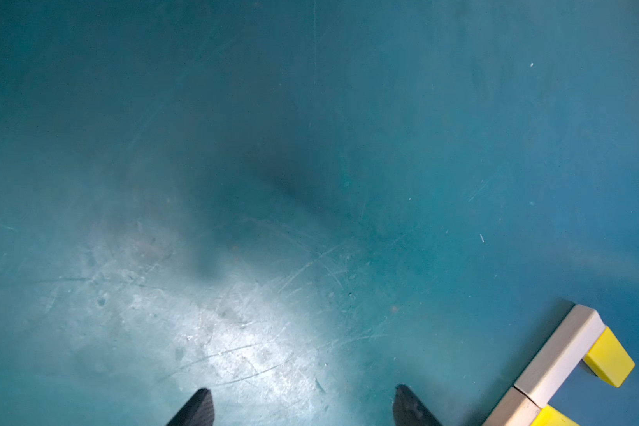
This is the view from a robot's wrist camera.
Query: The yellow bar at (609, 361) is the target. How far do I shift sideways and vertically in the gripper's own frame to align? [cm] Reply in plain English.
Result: To line the gripper up with the yellow bar at (609, 361) in its own frame, it should move 28.3 centimetres right and 12.6 centimetres down.
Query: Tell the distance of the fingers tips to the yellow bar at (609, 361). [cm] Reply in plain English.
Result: The distance from the fingertips to the yellow bar at (609, 361) is 32.6 centimetres.
